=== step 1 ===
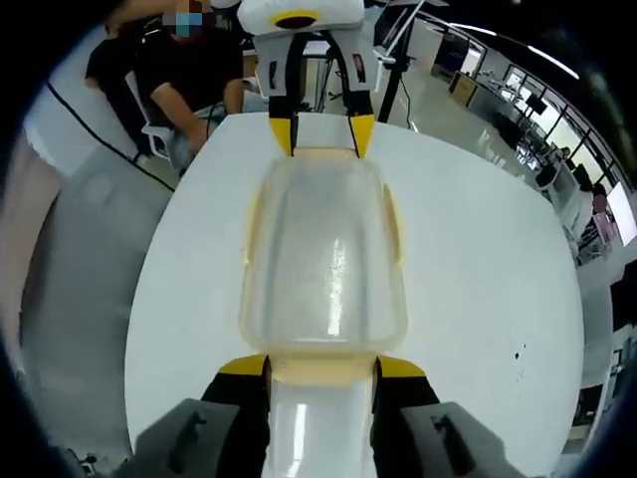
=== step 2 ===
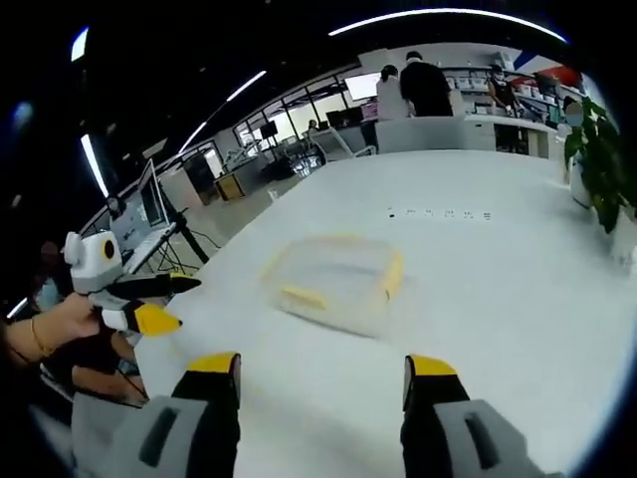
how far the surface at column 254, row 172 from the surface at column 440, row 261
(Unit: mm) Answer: 4705
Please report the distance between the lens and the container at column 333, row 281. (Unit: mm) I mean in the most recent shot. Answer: 337
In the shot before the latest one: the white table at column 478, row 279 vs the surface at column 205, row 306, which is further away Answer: white table at column 478, row 279
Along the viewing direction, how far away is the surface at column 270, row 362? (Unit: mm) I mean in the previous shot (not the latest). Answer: 106
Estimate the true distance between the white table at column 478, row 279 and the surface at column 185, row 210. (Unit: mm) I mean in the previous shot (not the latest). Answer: 454
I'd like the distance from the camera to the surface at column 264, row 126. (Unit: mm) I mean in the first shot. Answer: 362
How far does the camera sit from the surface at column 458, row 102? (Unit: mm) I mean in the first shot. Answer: 2575
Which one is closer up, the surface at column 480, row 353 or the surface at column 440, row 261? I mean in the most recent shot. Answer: surface at column 480, row 353
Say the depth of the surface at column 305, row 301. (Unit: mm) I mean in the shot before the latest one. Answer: 179
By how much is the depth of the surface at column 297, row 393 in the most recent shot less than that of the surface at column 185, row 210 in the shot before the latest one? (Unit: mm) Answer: 58
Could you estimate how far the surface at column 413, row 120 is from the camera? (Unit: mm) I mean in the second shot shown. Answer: 745
